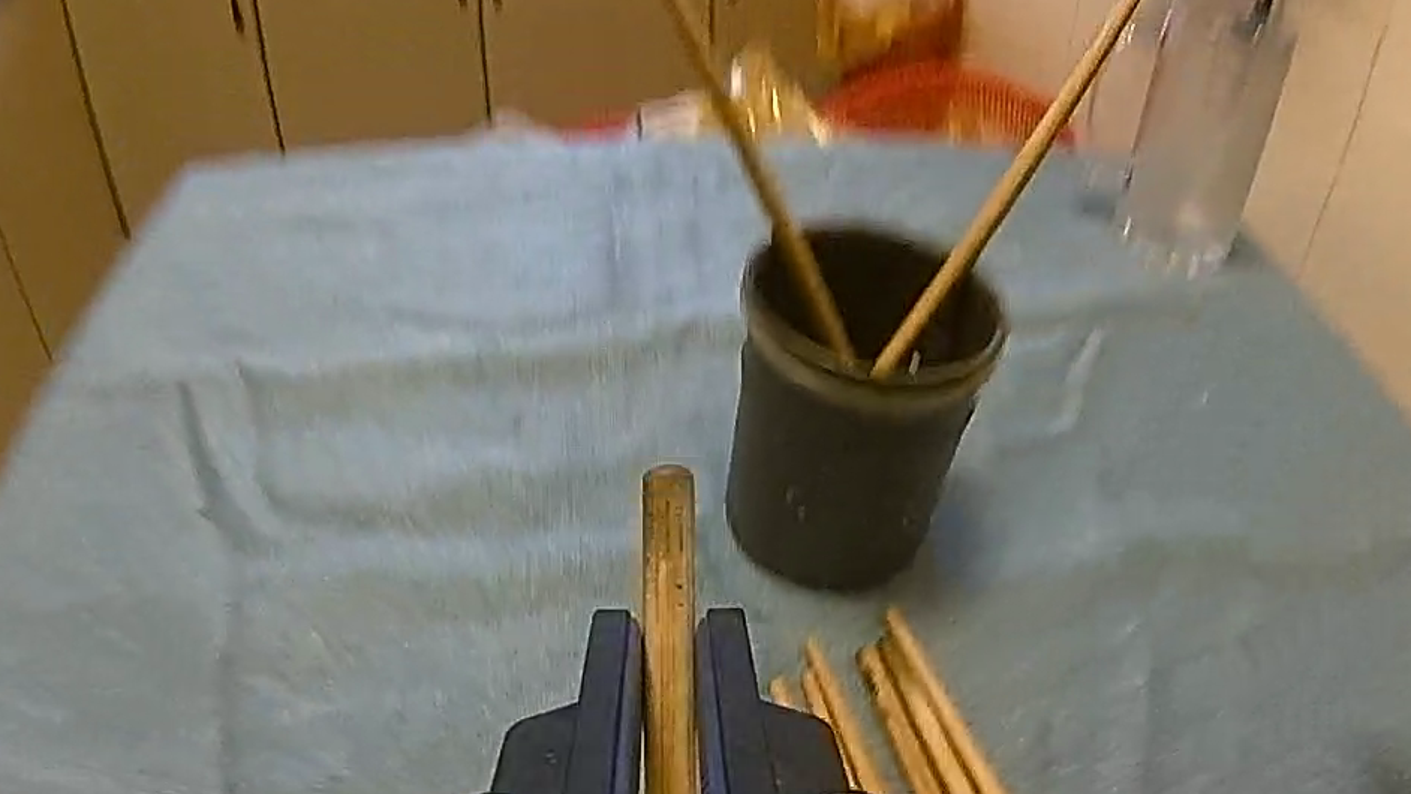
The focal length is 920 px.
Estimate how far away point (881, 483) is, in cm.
27.3
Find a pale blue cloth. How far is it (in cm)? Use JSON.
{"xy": [408, 361], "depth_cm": 39.4}
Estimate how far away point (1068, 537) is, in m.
0.328
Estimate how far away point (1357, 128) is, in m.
0.514
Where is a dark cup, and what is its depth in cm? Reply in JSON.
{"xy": [850, 421], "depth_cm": 25.4}
